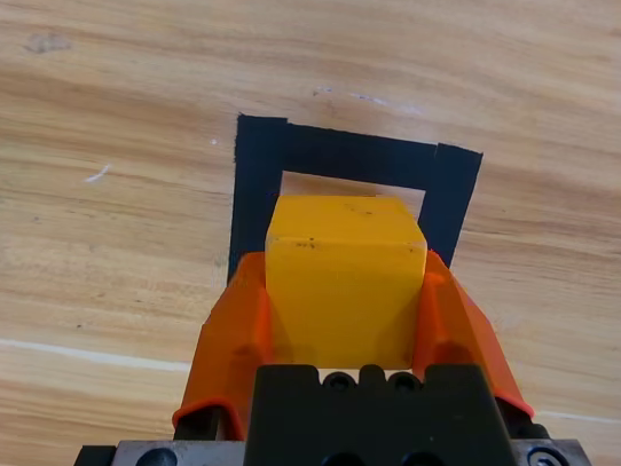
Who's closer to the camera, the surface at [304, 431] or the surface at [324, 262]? The surface at [304, 431]
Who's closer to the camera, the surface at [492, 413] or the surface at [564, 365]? The surface at [492, 413]
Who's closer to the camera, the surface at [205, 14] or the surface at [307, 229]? The surface at [307, 229]
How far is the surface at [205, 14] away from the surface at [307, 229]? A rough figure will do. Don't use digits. Ten centimetres
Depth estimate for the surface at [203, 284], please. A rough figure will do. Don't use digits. Twenty-one centimetres
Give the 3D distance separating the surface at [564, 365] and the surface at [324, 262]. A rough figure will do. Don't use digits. Eighteen centimetres
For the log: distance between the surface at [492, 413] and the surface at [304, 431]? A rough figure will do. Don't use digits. Three centimetres
